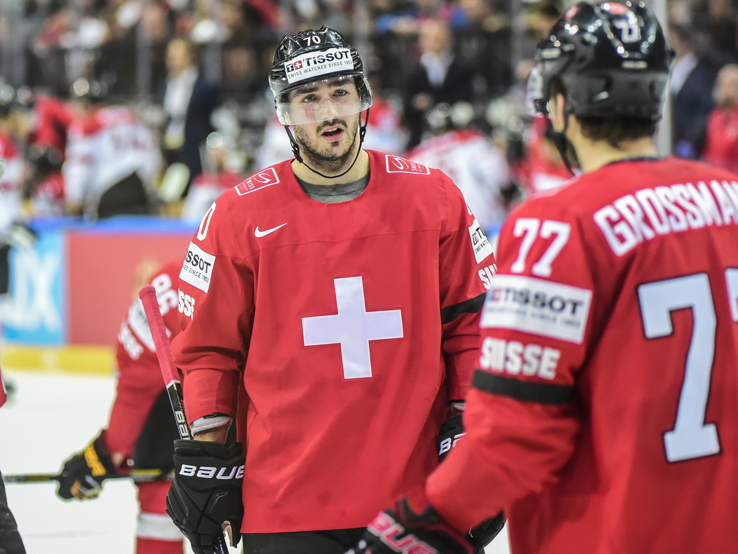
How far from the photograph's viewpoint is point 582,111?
3725 mm

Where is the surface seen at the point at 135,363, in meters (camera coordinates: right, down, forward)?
(-0.67, 0.25, 6.87)

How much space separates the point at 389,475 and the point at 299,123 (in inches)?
33.2

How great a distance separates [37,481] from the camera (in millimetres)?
6866

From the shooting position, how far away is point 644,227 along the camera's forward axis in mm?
3516

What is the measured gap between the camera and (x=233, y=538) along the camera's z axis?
520 centimetres

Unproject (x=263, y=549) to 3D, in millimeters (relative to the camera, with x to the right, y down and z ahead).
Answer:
(-218, 563, 4987)

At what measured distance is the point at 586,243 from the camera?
3.50 m

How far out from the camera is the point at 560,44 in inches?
150

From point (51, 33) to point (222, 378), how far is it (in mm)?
21298

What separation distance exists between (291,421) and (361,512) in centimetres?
24

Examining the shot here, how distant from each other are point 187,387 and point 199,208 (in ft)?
48.1

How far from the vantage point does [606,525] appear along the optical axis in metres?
3.62

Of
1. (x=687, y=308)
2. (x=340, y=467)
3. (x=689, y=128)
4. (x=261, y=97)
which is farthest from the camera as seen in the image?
(x=261, y=97)

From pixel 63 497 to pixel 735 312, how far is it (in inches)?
147

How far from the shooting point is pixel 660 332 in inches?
138

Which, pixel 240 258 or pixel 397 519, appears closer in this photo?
pixel 397 519

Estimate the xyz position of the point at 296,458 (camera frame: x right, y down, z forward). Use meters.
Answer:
(-0.15, 0.37, 4.97)

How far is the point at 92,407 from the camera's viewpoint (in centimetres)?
1474

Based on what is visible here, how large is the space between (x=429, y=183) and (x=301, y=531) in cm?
84

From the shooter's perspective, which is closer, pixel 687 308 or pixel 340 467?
pixel 687 308

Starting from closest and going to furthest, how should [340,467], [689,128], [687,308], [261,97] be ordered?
1. [687,308]
2. [340,467]
3. [689,128]
4. [261,97]

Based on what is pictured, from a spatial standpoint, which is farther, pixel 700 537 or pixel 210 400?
pixel 210 400
